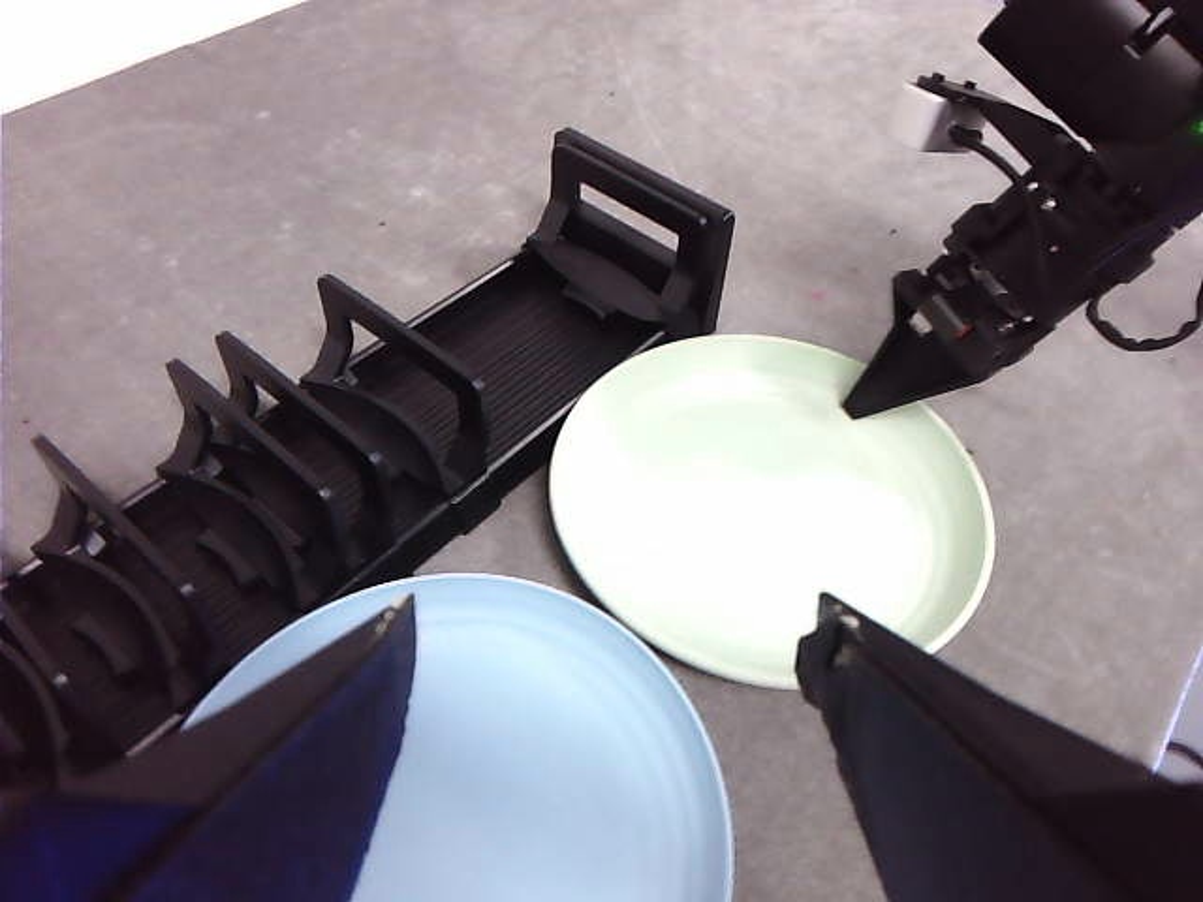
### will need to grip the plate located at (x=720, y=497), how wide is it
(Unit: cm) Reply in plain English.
Close to 19.8 centimetres.

